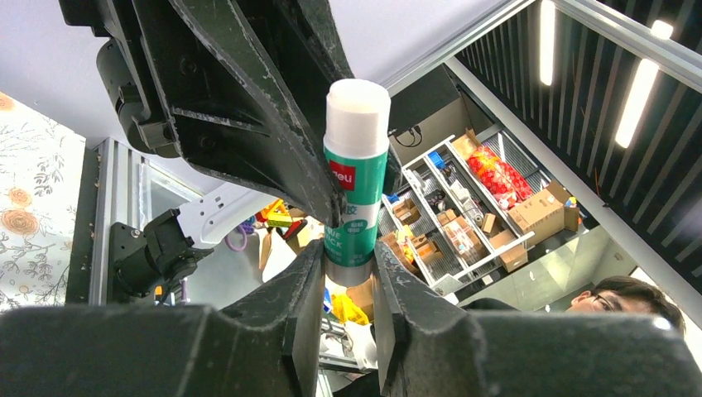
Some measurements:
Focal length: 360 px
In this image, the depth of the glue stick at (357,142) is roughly 10 cm.
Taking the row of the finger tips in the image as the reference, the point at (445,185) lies above it.
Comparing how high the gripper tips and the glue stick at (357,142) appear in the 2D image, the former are lower.
